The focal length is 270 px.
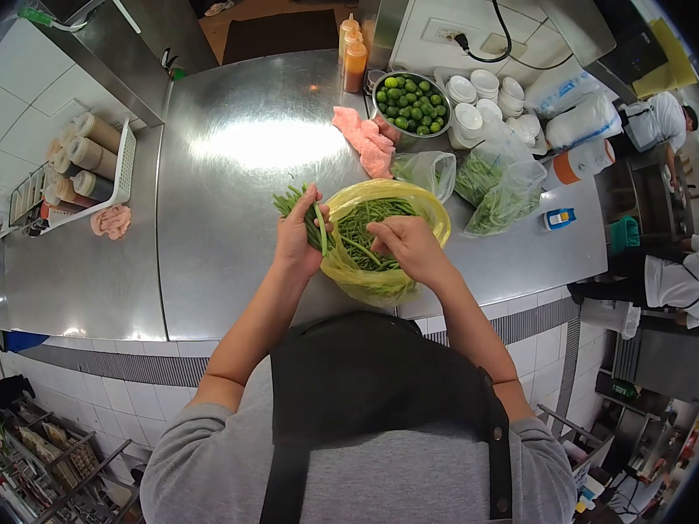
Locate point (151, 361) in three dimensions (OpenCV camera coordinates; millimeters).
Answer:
(-1336, 680, 1369)

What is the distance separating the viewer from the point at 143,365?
136.1 centimetres

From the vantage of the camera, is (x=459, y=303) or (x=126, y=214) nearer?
(x=459, y=303)

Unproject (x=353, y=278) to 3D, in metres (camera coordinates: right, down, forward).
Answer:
(0.007, 0.028, 0.446)

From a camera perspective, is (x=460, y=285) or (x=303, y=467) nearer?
(x=303, y=467)

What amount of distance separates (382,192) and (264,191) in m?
0.27

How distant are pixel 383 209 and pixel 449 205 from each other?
0.684 feet

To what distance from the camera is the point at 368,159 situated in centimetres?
54.4

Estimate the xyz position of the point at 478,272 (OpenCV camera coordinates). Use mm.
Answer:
(318, 25, 608)

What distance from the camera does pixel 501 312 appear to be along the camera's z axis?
1.56 meters

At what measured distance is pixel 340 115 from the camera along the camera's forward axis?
1.805 feet

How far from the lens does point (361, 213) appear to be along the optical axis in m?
0.53

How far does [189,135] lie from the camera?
21.45 inches

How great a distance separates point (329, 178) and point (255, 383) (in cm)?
45.6

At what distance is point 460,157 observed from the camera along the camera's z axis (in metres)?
0.59

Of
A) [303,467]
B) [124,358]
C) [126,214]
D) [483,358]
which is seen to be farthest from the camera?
[124,358]

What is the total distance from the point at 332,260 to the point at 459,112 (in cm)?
45.3

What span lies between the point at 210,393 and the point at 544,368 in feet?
7.20

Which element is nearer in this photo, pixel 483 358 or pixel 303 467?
pixel 303 467

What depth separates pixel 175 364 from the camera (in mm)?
1398

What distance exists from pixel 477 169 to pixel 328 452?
0.59m

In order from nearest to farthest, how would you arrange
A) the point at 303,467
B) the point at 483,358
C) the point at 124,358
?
the point at 303,467 < the point at 483,358 < the point at 124,358

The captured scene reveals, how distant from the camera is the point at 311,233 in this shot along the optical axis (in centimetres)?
39.2
